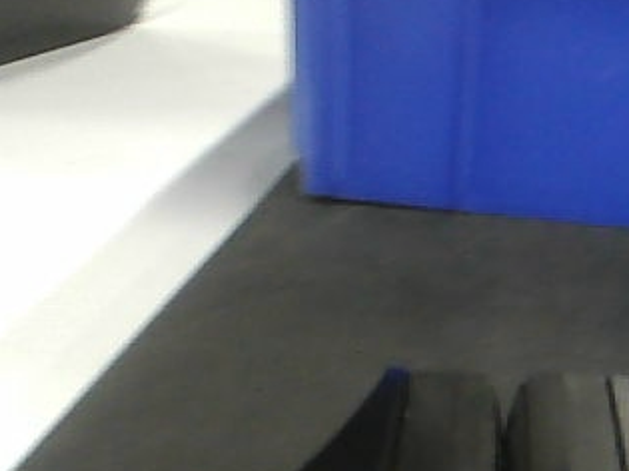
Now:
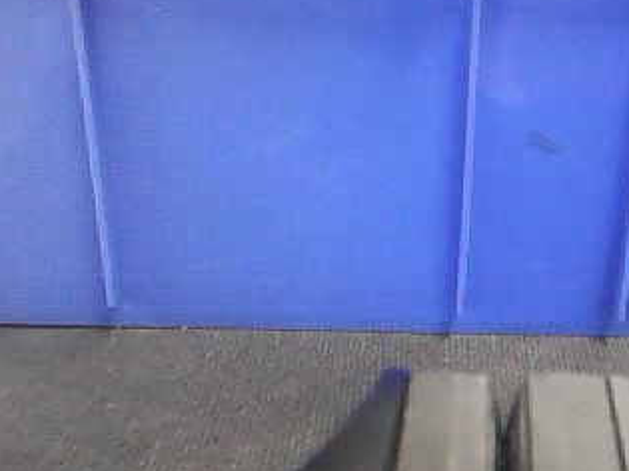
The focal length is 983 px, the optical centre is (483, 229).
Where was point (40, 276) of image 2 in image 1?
[416, 166]
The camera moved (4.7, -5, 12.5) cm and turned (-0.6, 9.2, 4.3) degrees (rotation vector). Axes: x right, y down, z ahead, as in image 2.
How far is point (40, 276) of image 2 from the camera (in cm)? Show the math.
In image 1: (416, 166)
Lens distortion: small
Without the rotation = (416, 166) rotated by (0.6, -9.2, -4.3) degrees = (249, 165)
Parallax in x = 249 - 40 = 209 px
Pixels from centre = 249 - 483 = -234 px
Depth = (focal length × move right - pixels from centre × move ahead) / parallax = (983 × 4.7 - (-234) × 12.5) / 209 = (4620.1 - (-2925)) / 209 = 7545.1 / 209 = 36.1 cm
